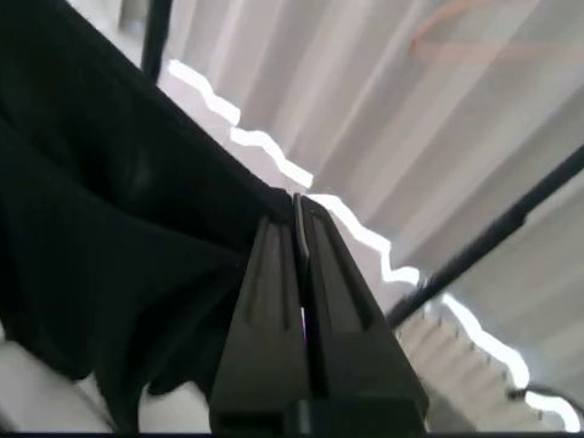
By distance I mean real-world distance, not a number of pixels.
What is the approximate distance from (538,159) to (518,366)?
0.753 m

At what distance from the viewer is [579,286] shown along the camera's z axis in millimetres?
1193

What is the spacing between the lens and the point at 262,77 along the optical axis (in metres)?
1.521

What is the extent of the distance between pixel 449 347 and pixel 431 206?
65.3cm

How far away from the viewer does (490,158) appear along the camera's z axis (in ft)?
3.829

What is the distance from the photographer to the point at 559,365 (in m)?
1.328

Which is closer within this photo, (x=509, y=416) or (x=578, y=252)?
(x=509, y=416)

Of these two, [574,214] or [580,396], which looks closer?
[574,214]

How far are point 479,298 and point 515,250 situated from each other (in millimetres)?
257

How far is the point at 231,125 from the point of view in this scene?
1656 millimetres

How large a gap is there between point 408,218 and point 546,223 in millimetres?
415

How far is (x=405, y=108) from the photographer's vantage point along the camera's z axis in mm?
1282

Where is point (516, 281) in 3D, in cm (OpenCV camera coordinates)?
(70.6, 19.8, 129.6)

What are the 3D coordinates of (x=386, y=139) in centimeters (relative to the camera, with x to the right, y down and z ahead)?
(31.6, -27.1, 136.3)

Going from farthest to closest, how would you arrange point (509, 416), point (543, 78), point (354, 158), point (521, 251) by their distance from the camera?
1. point (354, 158)
2. point (521, 251)
3. point (543, 78)
4. point (509, 416)

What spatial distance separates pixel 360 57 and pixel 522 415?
1.062m

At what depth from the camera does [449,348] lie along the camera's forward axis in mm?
783

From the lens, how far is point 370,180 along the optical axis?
1460 millimetres

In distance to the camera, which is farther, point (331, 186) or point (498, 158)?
point (331, 186)

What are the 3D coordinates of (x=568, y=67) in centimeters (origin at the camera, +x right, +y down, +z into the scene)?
(67.6, -37.2, 101.1)

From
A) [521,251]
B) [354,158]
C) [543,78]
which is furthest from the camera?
[354,158]

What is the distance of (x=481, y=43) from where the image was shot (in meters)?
1.092

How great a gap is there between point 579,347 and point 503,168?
62.1cm
